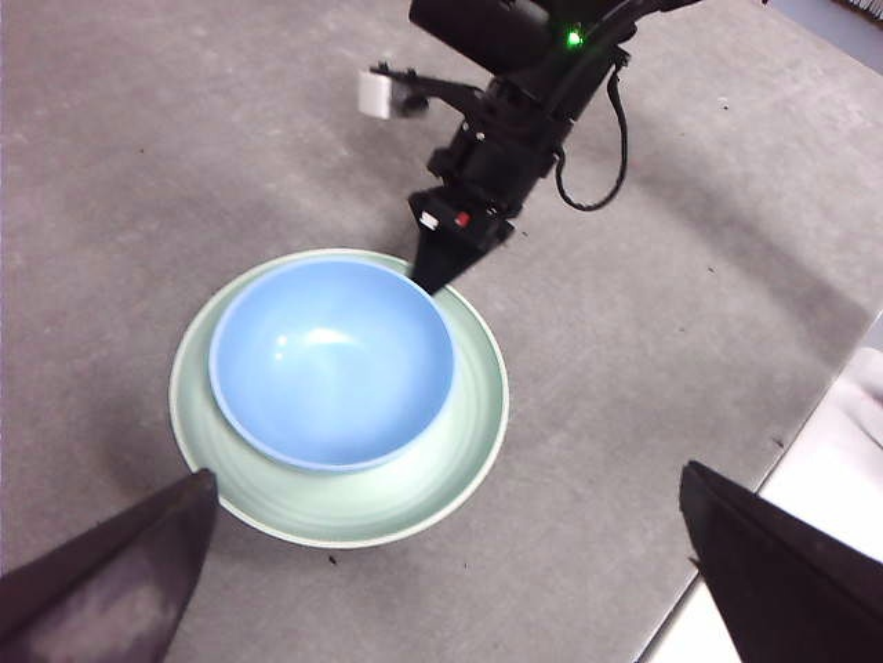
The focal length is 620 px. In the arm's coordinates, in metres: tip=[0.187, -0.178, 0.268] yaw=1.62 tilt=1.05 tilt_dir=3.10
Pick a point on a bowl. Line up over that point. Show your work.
Bowl: at (331, 362)
Where the gripper would land: below the picture
Gap right in the picture ≈ -0.048 m
Gap up in the picture ≈ 0.194 m
Picture right, in the arm's axes = (cos(yaw), sin(yaw)) = (cos(1.62), sin(1.62)) = (-0.049, 0.999)
Picture up, in the arm's axes = (-sin(yaw), cos(yaw)) = (-0.999, -0.049)
Move = gap right * picture right + gap up * picture up = -0.048 * (-0.049, 0.999) + 0.194 * (-0.999, -0.049) = (-0.191, -0.057) m
New position = tip + move = (0.187, -0.178) + (-0.191, -0.057) = (-0.004, -0.235) m
Length of the move = sqrt((-0.191)^2 + (-0.057)^2) = 0.199 m
Already lined up (within 0.02 m)? 0.199 >= 0.02, so no
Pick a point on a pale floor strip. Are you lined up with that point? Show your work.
Pale floor strip: at (842, 455)
Where the gripper would land: below the picture
Gap right in the picture ≈ 0.320 m
Gap up in the picture ≈ 0.161 m
Picture right, in the arm's axes = (cos(yaw), sin(yaw)) = (cos(1.62), sin(1.62)) = (-0.049, 0.999)
Picture up, in the arm's axes = (-sin(yaw), cos(yaw)) = (-0.999, -0.049)
Move = gap right * picture right + gap up * picture up = 0.320 * (-0.049, 0.999) + 0.161 * (-0.999, -0.049) = (-0.177, 0.312) m
New position = tip + move = (0.187, -0.178) + (-0.177, 0.312) = (0.010, 0.134) m
Length of the move = sqrt((-0.177)^2 + 0.312^2) = 0.359 m
Lined up (within 0.02 m)? 0.359 >= 0.02, so no
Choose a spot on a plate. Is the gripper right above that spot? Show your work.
Plate: at (476, 415)
Where the gripper would land: below the picture
Gap right in the picture ≈ 0.048 m
Gap up in the picture ≈ 0.152 m
Picture right, in the arm's axes = (cos(yaw), sin(yaw)) = (cos(1.62), sin(1.62)) = (-0.049, 0.999)
Picture up, in the arm's axes = (-sin(yaw), cos(yaw)) = (-0.999, -0.049)
Move = gap right * picture right + gap up * picture up = 0.048 * (-0.049, 0.999) + 0.152 * (-0.999, -0.049) = (-0.154, 0.041) m
New position = tip + move = (0.187, -0.178) + (-0.154, 0.041) = (0.033, -0.137) m
Length of the move = sqrt((-0.154)^2 + 0.041^2) = 0.159 m
Lined up (within 0.02 m)? 0.159 >= 0.02, so no
